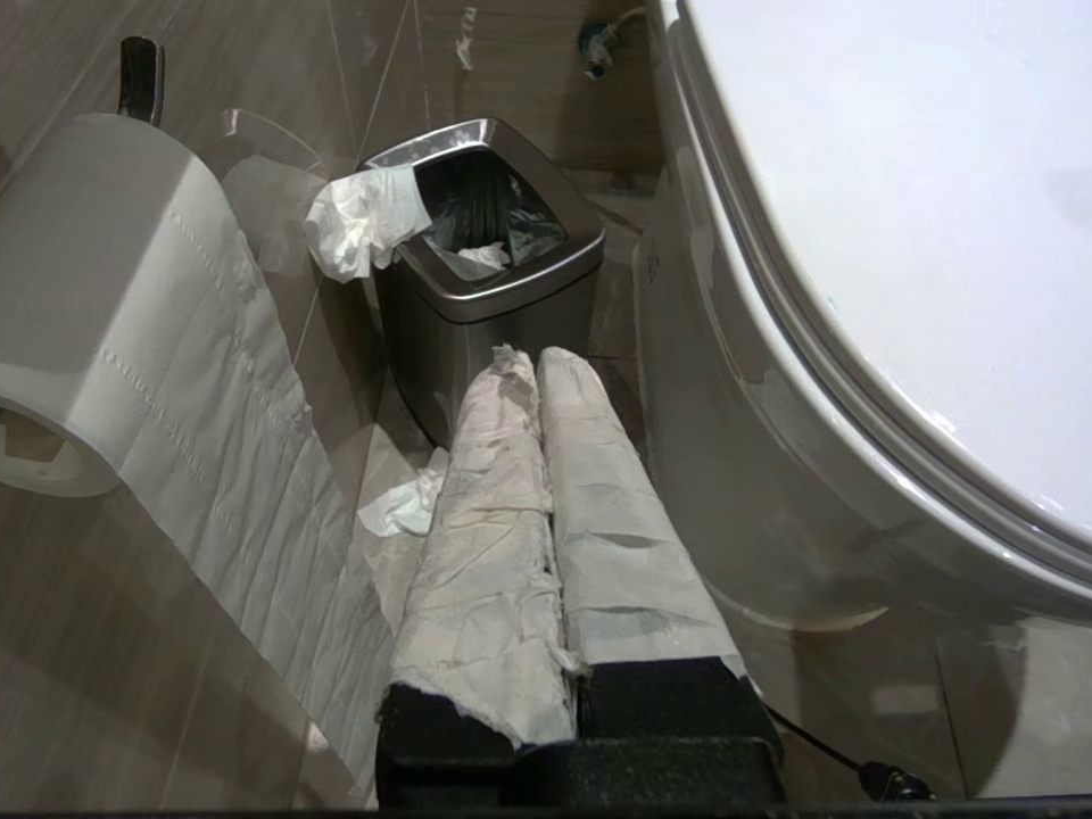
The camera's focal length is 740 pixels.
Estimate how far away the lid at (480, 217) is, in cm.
71.9
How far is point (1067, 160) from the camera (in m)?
0.442
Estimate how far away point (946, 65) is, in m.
0.491
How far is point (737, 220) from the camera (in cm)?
47.1
